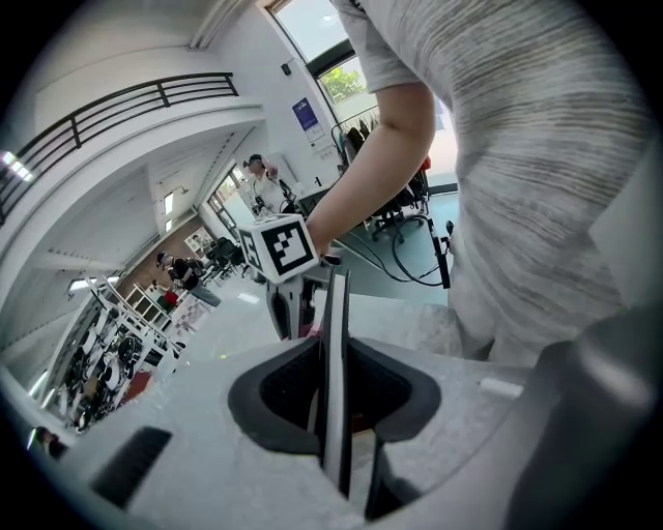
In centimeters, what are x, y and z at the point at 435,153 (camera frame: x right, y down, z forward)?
(169.4, -174.5, 197.8)

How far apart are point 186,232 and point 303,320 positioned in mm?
7080

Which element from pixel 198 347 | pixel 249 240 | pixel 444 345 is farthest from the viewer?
pixel 198 347

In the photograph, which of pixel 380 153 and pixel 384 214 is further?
pixel 384 214

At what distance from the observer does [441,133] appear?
1718mm

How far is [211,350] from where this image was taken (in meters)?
0.535

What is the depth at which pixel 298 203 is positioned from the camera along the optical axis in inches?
112.93

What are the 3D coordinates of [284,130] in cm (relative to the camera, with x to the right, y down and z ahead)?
(-84.5, -230.9, 224.8)

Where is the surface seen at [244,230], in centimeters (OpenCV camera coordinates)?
(-10.3, -3.6, 17.0)

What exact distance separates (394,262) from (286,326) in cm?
153.3

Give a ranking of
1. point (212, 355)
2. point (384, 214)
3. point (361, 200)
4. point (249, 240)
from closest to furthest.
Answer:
point (249, 240) < point (361, 200) < point (212, 355) < point (384, 214)

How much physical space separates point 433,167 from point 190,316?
483.4 centimetres

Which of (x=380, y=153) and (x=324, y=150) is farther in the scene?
(x=324, y=150)

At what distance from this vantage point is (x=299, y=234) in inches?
7.02

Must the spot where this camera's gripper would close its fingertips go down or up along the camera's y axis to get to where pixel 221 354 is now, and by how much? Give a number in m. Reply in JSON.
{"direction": "down", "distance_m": 0.328}

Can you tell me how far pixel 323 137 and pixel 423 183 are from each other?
1704 millimetres

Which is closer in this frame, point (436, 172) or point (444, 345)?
point (444, 345)

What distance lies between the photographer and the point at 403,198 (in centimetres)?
151.6

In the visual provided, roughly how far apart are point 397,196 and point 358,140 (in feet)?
3.439

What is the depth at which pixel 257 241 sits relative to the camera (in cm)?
15.3

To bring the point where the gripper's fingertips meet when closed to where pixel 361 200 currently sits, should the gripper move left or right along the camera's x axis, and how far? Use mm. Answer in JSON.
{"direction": "right", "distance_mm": 32}

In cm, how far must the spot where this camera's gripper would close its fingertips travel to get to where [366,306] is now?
33.9

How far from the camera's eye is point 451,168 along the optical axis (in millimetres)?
1997

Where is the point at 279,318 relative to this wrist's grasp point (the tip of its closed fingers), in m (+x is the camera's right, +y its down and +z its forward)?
(-0.094, 0.042, 0.129)

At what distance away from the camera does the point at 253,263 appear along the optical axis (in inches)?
7.42

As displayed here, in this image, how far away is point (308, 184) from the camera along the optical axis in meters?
2.868

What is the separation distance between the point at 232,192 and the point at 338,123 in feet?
12.220
